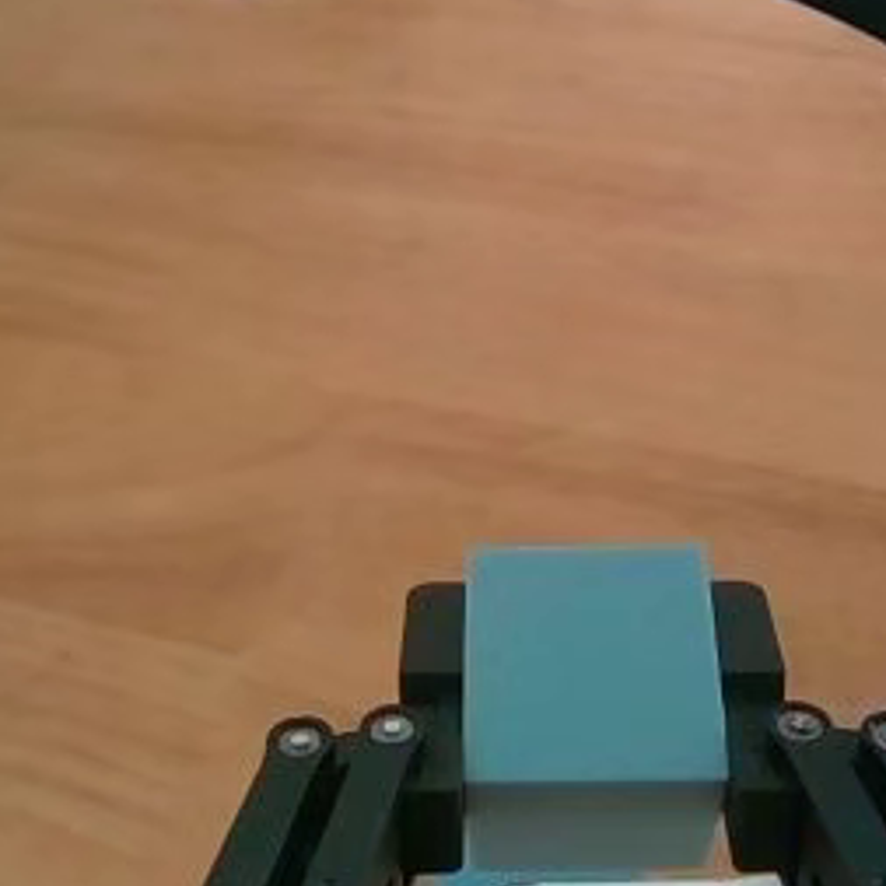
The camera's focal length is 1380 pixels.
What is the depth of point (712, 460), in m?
0.322
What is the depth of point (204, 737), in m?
0.277
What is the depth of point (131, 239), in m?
0.388
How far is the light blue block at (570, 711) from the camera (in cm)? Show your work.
Physical size ≈ 2.8 cm
Opposite edges: (463, 714), (718, 708)
Size in pixels = √((718 − 463)² + (714 − 708)²) = 255 px
Distance = focal length × physical size / size in pixels = 1380 × 2.8 / 255 = 15.2 cm
